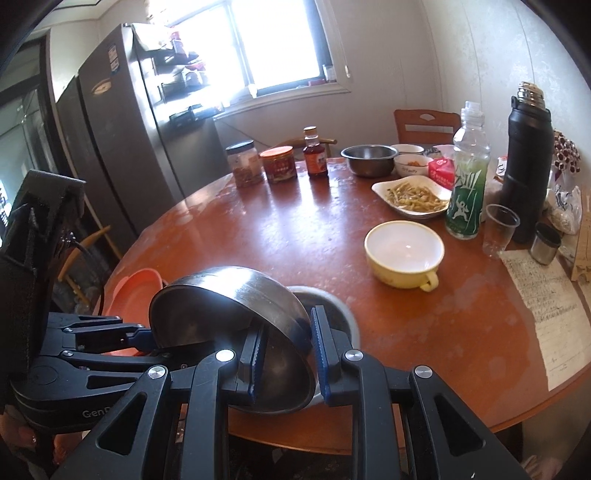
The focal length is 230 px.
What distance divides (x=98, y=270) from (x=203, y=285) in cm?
205.6

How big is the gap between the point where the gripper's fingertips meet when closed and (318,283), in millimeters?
200

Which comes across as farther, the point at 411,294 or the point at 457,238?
the point at 457,238

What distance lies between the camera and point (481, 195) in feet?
0.85

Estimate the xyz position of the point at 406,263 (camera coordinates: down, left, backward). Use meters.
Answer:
(0.017, -0.171, -0.308)

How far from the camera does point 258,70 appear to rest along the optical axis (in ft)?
3.83

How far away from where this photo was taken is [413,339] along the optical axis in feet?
0.73

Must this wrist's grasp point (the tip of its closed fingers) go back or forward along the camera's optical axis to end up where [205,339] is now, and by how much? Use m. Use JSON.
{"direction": "forward", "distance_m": 0.023}

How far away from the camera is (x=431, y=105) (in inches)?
40.74

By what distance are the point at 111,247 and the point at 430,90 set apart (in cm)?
232.5

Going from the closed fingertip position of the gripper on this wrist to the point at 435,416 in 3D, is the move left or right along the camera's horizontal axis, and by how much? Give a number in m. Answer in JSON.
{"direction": "right", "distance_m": 0.042}

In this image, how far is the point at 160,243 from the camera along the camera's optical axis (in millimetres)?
539

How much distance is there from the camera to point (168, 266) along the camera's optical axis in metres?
0.44

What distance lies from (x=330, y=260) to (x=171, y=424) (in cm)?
32.4

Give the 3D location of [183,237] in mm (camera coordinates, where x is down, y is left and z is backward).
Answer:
(-37, 274, -531)

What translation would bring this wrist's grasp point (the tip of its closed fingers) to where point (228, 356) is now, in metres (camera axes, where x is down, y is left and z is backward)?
(0.003, 0.025, 0.052)

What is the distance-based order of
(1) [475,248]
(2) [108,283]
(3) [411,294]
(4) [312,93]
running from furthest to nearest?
(4) [312,93] > (2) [108,283] > (1) [475,248] > (3) [411,294]

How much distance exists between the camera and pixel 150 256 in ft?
1.62

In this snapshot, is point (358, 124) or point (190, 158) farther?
point (358, 124)

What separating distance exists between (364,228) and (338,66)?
4.106ft

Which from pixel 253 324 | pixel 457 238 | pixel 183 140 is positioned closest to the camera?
pixel 253 324

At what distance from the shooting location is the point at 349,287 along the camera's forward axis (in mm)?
306

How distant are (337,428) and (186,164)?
129.5 centimetres

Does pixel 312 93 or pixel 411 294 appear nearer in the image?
pixel 411 294

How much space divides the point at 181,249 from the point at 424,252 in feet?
1.60

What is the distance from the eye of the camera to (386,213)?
42.9 cm

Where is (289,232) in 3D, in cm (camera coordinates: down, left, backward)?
(-3.9, 0.5, -44.5)
